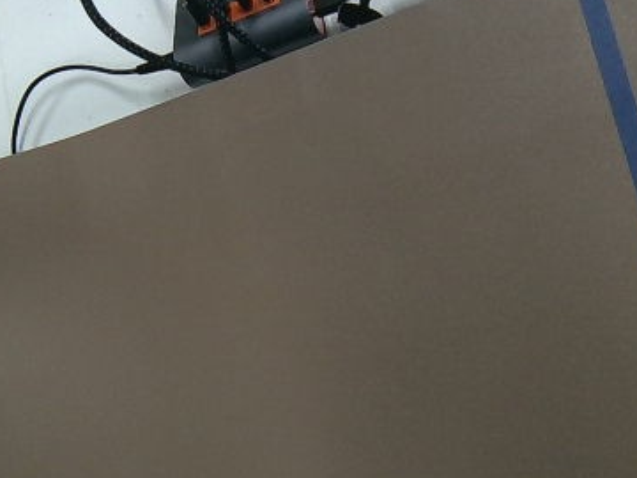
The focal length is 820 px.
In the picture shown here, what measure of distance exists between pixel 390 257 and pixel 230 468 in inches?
4.97

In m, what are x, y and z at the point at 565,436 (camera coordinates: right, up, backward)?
(0.103, -0.082, -0.341)

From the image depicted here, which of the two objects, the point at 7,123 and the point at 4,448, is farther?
the point at 7,123

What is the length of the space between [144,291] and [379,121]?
148 mm

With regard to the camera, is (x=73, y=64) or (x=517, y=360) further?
(x=73, y=64)

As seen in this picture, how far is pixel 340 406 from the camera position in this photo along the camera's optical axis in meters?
0.376

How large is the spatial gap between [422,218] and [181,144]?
134 mm

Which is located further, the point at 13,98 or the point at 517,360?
the point at 13,98

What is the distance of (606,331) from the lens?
34.1 centimetres

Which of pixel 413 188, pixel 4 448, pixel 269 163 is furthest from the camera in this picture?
pixel 4 448

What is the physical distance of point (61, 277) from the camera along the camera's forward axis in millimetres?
438

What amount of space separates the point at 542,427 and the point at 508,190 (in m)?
0.104

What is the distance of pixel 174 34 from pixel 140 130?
153 mm

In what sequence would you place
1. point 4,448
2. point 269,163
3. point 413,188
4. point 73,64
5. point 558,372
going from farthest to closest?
point 73,64 → point 4,448 → point 269,163 → point 413,188 → point 558,372

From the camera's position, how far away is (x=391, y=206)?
38.1 centimetres

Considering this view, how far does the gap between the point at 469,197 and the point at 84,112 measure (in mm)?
323

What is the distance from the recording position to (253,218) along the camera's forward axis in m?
0.404

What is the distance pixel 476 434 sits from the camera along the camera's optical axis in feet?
1.159

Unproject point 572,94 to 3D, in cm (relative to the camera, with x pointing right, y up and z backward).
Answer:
(11.2, 6.4, -36.0)

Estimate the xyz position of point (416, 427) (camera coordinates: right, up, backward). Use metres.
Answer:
(0.044, -0.084, -0.362)

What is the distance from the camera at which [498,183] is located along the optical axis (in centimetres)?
36.5

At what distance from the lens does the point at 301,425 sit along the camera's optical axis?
381mm

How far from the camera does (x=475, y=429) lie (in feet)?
1.160
